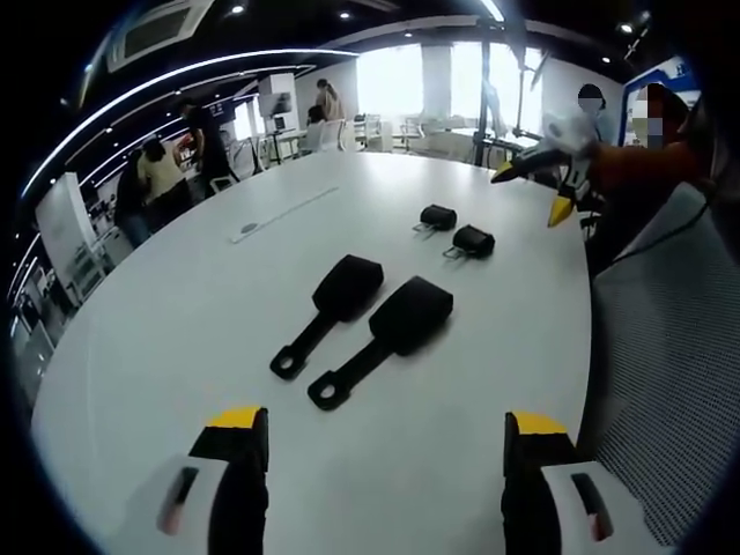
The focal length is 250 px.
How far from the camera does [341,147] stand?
7.881ft

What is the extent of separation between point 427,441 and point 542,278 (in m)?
0.256

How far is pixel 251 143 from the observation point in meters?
1.575

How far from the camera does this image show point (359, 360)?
208mm

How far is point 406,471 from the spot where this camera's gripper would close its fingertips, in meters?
0.073

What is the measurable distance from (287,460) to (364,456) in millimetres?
61

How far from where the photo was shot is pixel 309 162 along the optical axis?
0.822m

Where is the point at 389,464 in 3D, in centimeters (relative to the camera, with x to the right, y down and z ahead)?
(0.4, 12.2, 14.7)

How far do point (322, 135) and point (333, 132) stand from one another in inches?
5.34

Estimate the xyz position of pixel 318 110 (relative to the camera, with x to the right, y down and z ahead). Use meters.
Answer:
(-0.756, -2.166, 2.186)

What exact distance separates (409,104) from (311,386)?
4418 millimetres

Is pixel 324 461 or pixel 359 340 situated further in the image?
pixel 359 340

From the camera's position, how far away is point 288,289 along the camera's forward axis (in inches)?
11.30

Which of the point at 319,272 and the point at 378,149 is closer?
the point at 319,272

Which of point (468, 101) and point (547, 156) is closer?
point (547, 156)

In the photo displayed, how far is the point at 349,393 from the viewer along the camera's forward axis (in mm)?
190

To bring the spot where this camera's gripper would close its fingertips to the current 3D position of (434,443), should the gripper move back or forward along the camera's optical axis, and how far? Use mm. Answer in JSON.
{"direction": "forward", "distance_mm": 40}

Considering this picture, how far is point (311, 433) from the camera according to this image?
0.165 metres

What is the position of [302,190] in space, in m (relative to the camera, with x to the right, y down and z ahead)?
(-0.208, -0.271, 0.564)

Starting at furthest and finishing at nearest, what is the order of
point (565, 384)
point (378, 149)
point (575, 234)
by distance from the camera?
1. point (378, 149)
2. point (575, 234)
3. point (565, 384)

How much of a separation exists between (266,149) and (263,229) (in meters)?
3.097

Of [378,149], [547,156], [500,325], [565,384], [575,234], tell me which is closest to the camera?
[565,384]

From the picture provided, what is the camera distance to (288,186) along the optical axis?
604mm

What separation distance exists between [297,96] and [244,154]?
9.779ft

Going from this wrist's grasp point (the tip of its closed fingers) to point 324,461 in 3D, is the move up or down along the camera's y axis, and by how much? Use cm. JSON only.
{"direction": "down", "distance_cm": 6.5}

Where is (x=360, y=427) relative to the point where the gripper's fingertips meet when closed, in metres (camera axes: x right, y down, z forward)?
(-0.021, 0.043, 0.053)

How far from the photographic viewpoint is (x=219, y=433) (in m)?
0.065
